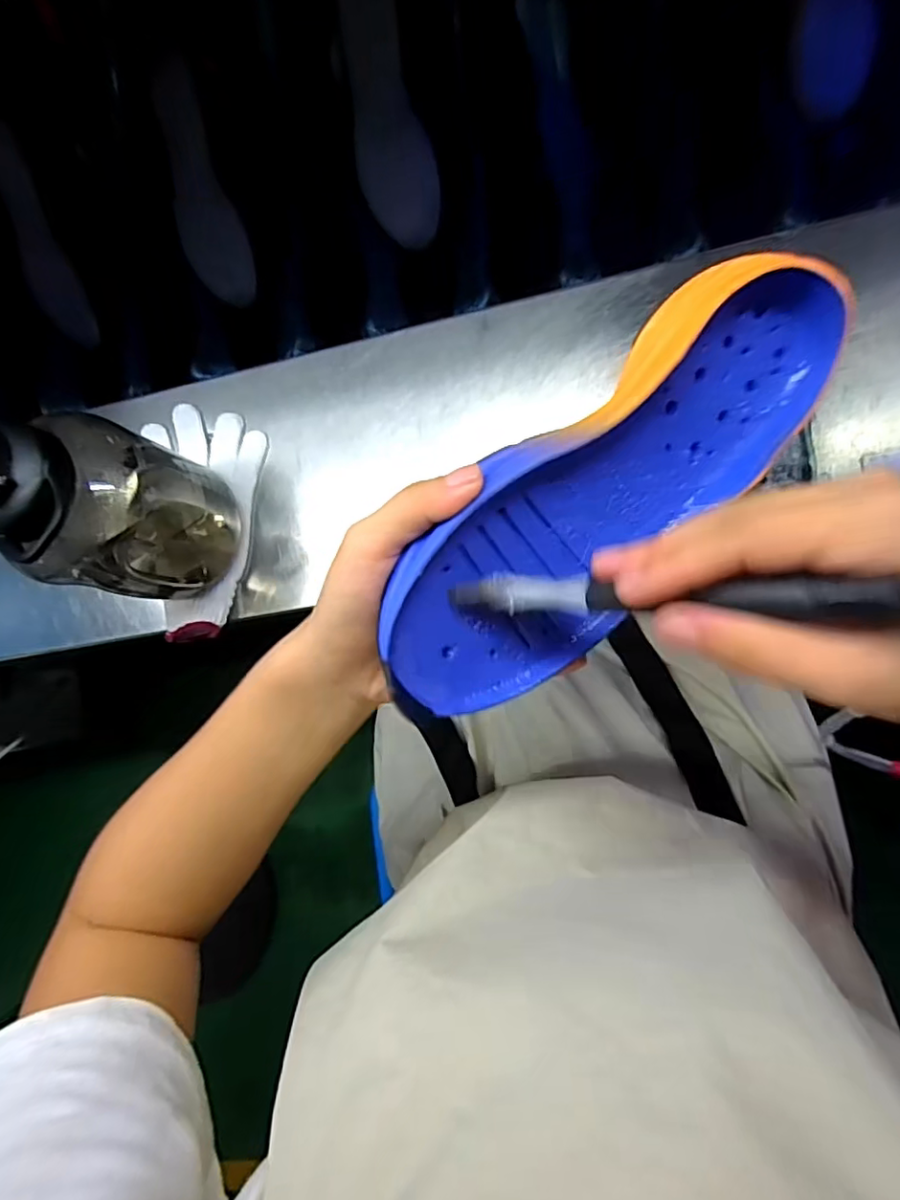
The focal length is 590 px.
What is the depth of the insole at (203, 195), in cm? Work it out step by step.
Edges: (160, 64), (245, 306)
Physical span ~ 25.9 cm
Apparent span = sqrt((245 - 160)**2 + (306 - 64)**2) = 256 px
Depth = focal length * physical span / apparent span = 590 * 25.9 / 256 = 59.7 cm
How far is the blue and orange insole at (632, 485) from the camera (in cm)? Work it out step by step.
Edges: (824, 264), (401, 695)
Physical span ~ 26.0 cm
Apparent span = sqrt((824 - 401)**2 + (695 - 264)**2) = 604 px
Depth = focal length * physical span / apparent span = 590 * 26.0 / 604 = 25.4 cm
